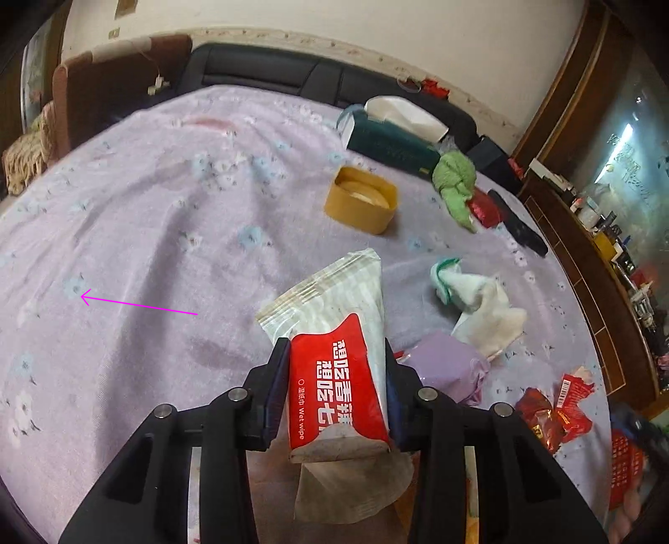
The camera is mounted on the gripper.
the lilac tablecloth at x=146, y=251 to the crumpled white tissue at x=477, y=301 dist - 22.8 centimeters
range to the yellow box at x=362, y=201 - 21.3 centimeters
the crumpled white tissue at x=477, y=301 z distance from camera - 15.8 centimeters
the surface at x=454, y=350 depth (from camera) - 13.5 centimeters
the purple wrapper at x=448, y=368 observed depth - 12.4 centimeters
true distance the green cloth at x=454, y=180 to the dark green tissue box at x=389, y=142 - 10.9 centimeters
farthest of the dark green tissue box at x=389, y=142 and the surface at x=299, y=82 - The surface at x=299, y=82
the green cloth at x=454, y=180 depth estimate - 32.8 centimeters
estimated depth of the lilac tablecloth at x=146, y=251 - 14.0 centimeters
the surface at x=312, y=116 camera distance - 40.9 centimeters
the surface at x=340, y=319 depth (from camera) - 11.3 centimeters
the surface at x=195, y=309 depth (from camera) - 13.5 centimeters
